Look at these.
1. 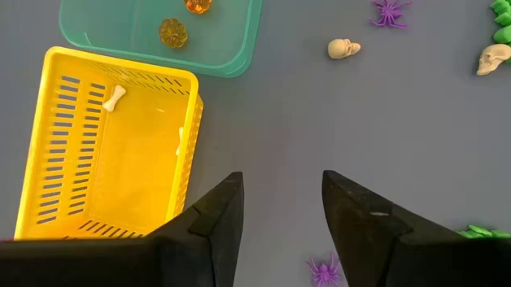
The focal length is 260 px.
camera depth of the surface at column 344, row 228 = 8.4 cm.
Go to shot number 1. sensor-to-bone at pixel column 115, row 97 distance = 23.2 cm.
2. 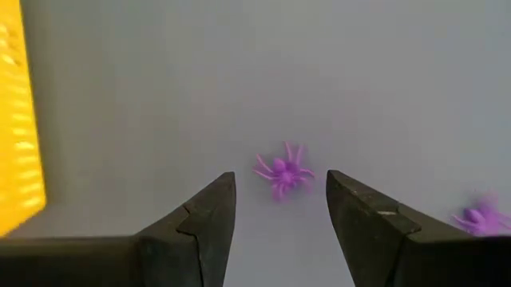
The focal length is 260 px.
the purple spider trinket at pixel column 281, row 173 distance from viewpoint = 14.2 cm.
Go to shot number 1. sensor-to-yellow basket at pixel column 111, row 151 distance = 24.0 cm.
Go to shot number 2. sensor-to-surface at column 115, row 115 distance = 14.3 cm.
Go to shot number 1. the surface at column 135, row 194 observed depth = 23.8 cm.
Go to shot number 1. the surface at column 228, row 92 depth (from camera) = 22.9 cm.
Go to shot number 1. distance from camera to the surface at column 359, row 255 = 7.5 cm.
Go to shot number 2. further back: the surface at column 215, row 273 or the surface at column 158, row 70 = The surface at column 158, row 70.
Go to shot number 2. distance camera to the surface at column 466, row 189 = 14.2 cm.
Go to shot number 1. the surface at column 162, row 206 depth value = 23.5 cm.
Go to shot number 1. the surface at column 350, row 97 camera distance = 21.6 cm.
